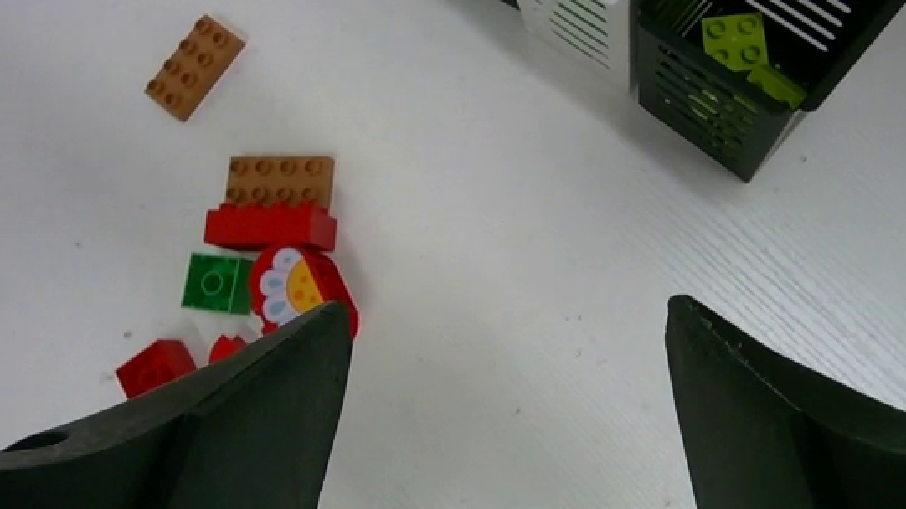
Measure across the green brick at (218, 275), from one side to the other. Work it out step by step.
Actual size ≈ 3.0 cm
Edge pixels: (214, 309), (221, 256)
Apparent size = √((221 - 214)² + (309 - 256)²) = 53 px
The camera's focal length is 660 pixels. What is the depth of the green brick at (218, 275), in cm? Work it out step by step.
Depth = focal length × actual size / apparent size = 660 × 3.0 / 53 = 37.4 cm
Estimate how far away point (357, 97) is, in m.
0.399
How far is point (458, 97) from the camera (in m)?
0.388
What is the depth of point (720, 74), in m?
0.255
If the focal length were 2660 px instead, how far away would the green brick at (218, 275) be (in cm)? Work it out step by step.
Depth = focal length × actual size / apparent size = 2660 × 3.0 / 53 = 150.6 cm
